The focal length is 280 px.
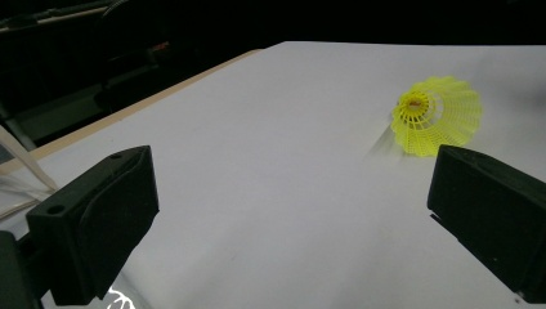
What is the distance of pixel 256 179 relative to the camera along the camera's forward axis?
238 mm

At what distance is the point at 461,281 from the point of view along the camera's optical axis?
0.146 metres

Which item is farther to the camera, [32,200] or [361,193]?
[32,200]

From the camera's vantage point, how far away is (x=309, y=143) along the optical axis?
0.272 meters

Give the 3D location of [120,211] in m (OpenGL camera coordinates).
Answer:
(-0.040, -0.015, -0.073)

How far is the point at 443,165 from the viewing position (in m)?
0.073

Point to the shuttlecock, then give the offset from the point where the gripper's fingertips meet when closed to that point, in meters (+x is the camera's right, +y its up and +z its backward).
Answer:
(438, 116), offset (0.130, 0.034, -0.123)

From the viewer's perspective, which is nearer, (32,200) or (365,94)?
(32,200)

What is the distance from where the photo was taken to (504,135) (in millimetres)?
240

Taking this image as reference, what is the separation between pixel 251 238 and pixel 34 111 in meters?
1.634

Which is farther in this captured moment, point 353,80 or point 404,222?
point 353,80

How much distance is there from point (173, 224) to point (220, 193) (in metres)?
0.043

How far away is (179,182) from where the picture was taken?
0.817 feet

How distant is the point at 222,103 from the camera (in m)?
0.380

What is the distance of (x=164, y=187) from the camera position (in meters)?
0.246

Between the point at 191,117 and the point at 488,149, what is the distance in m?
0.311

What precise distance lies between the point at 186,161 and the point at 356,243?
0.177 metres

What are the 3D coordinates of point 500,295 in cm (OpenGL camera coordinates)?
(11.3, -7.0, -13.8)
